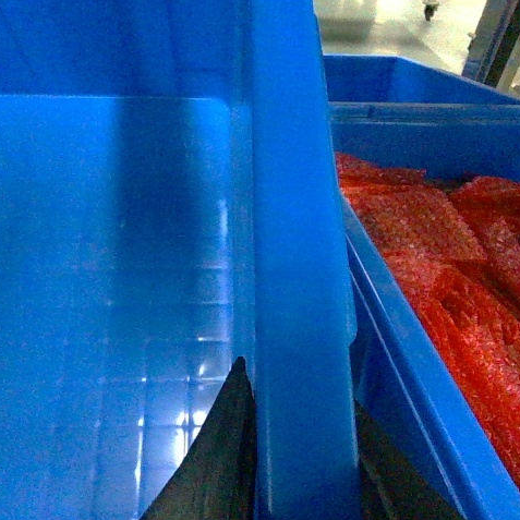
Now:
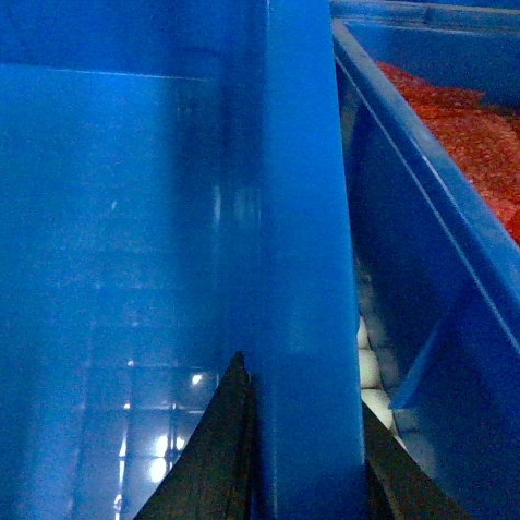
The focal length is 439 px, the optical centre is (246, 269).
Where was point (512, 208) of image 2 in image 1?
[441, 268]
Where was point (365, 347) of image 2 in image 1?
hidden
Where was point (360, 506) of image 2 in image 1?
on the gripper
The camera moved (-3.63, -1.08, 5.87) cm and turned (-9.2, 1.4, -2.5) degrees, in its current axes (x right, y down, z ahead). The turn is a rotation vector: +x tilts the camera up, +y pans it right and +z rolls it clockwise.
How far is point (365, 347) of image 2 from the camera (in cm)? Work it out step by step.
Match in image 1: hidden, so can't triangulate
Estimated depth ~ 34.8 cm
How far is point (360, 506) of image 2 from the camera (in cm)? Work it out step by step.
Match in image 1: it moves with the camera, so can't triangulate
Estimated depth ~ 6.8 cm
